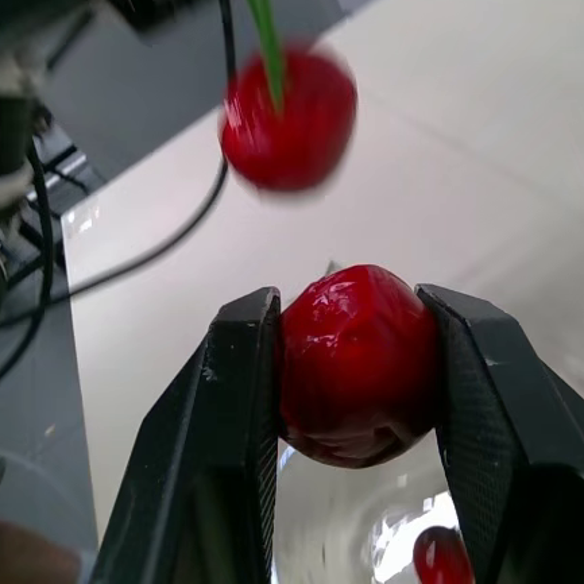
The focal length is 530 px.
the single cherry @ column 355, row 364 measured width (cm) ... 2.5
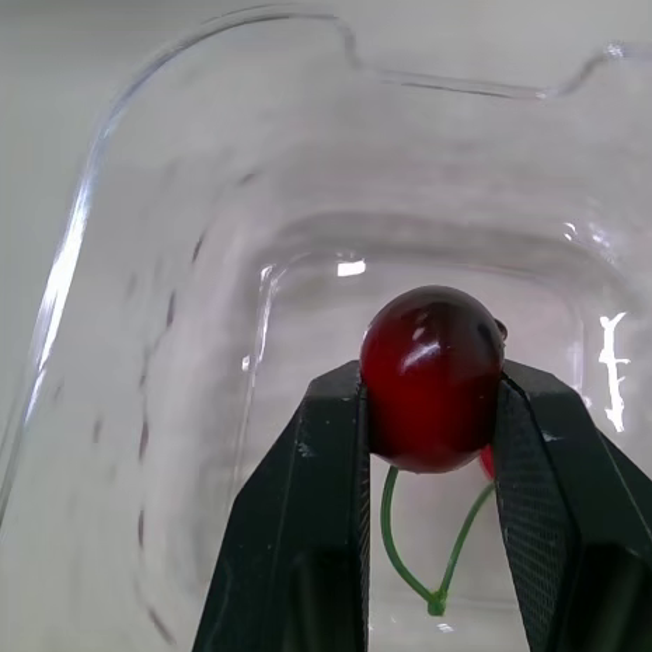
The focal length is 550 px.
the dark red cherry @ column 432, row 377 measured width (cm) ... 2.2
